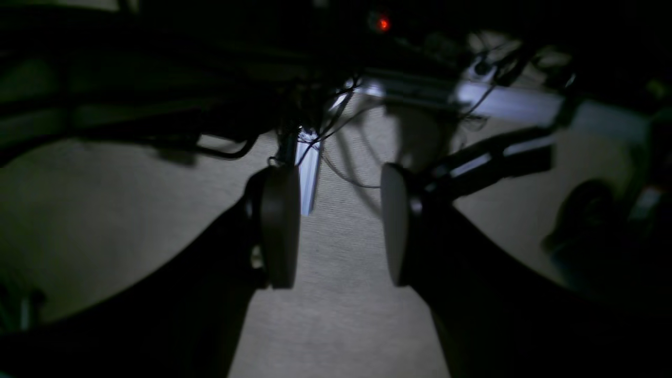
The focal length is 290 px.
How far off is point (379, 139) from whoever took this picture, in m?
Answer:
0.734 m
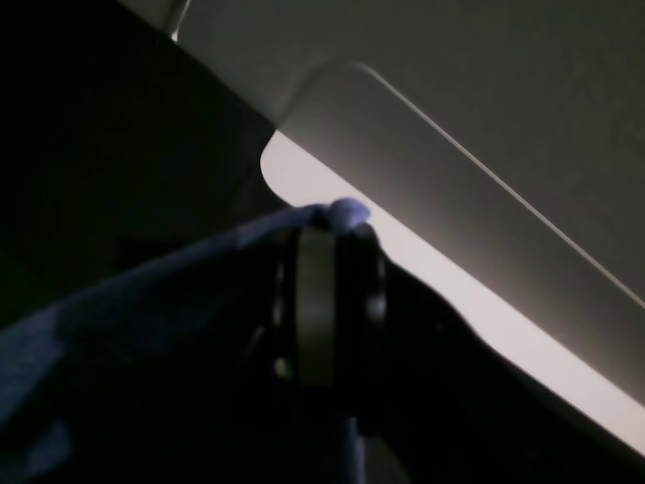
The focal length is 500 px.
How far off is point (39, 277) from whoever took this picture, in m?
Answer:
0.277 m
